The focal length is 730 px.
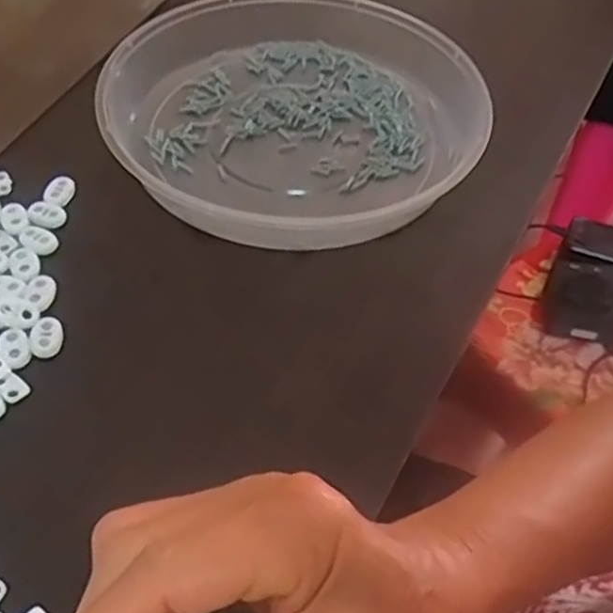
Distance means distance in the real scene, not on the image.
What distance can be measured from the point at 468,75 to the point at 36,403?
333 mm

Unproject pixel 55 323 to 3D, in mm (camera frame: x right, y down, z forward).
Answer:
(-127, 9, 368)

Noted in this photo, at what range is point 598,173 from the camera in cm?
113.6

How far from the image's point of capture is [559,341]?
0.771 metres

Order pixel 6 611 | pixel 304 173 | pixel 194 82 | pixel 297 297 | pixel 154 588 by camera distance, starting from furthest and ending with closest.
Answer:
pixel 194 82 → pixel 304 173 → pixel 297 297 → pixel 6 611 → pixel 154 588

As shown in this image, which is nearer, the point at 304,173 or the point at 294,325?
the point at 294,325

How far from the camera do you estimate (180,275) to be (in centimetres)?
39.4

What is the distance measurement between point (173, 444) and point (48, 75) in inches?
11.96

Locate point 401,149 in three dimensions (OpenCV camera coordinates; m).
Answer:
(0.061, -0.101, 0.467)

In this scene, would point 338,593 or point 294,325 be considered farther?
point 294,325

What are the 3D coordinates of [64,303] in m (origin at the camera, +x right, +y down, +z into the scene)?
(-0.127, -0.002, 0.380)

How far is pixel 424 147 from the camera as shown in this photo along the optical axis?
470 mm

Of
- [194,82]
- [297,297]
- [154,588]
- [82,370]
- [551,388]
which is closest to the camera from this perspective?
[154,588]

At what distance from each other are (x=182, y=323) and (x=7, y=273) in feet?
0.328

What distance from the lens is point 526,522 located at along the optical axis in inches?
10.07

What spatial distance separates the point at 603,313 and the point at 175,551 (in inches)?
25.42

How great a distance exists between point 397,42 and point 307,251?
20.2cm

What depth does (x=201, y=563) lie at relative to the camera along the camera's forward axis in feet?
0.628

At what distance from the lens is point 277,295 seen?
1.296ft

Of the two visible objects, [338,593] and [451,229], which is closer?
[338,593]

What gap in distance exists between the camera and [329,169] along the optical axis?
0.457 metres

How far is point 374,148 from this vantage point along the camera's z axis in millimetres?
468
